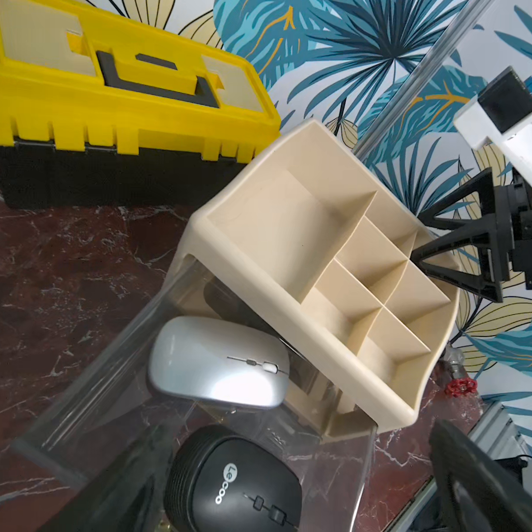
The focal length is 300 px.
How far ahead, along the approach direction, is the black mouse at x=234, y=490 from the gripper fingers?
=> 1.8 in
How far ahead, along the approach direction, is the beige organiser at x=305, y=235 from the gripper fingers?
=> 7.7 in
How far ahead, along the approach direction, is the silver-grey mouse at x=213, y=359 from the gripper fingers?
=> 4.1 in
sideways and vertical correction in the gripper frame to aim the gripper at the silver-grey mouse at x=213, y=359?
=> 2.5 in left, 2.8 in down
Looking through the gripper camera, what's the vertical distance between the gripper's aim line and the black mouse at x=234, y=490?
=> 4.5 in down
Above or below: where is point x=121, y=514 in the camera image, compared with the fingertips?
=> below
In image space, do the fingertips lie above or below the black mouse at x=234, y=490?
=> above
